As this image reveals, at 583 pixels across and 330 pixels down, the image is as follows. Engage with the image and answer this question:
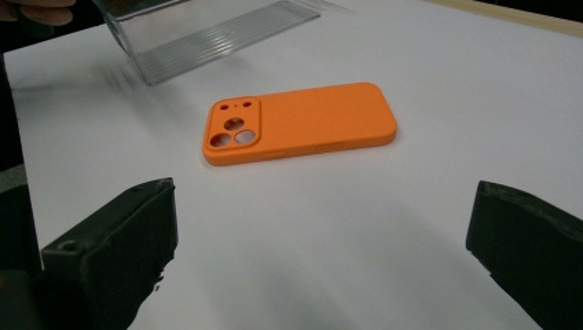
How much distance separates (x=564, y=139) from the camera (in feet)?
0.696

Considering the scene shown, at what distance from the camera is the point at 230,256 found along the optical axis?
18.1 centimetres

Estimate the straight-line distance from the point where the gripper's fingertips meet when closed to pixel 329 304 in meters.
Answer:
0.079

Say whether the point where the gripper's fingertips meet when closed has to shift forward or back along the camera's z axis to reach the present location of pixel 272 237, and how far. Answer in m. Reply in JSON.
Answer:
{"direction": "forward", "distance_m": 0.074}

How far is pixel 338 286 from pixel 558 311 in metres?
0.107

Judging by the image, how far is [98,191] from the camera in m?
0.231

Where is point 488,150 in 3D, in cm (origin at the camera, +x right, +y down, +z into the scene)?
(14.2, -1.0, 21.3)

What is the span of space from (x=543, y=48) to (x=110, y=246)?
0.397 m

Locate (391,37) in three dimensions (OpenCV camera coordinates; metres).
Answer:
(0.117, -0.149, 0.350)

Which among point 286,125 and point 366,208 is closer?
point 366,208

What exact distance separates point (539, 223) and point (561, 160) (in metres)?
0.185

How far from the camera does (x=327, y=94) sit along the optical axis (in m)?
0.264

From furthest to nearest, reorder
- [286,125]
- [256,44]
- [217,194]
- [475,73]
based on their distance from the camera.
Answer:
[256,44] > [475,73] > [286,125] > [217,194]

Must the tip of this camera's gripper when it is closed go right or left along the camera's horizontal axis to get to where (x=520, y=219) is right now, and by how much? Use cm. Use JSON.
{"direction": "right", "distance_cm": 4.5}

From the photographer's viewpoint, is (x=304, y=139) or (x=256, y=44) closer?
(x=304, y=139)

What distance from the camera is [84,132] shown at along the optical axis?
288 mm

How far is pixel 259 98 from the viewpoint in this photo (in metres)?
0.270

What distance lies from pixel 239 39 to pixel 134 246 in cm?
37.2

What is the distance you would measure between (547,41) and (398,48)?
0.148 meters

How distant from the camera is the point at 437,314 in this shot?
0.476 feet

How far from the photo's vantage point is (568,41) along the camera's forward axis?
0.300 m

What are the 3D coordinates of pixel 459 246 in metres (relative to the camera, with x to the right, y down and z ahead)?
(0.095, 0.046, 0.167)

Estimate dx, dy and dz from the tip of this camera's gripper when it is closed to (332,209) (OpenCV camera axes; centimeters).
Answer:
(1.8, 2.3, 8.3)

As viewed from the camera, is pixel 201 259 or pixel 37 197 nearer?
pixel 201 259

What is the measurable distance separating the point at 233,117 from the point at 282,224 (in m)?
0.107

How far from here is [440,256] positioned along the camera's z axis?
0.540 ft

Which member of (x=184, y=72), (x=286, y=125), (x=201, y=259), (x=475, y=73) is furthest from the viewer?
(x=184, y=72)
